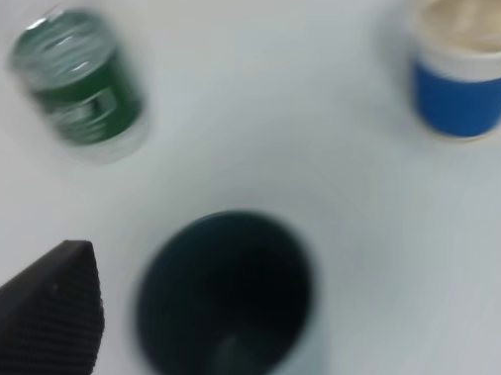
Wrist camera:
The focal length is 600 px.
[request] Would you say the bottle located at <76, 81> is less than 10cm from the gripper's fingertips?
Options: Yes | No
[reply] No
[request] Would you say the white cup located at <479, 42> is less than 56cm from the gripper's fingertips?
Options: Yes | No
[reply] Yes
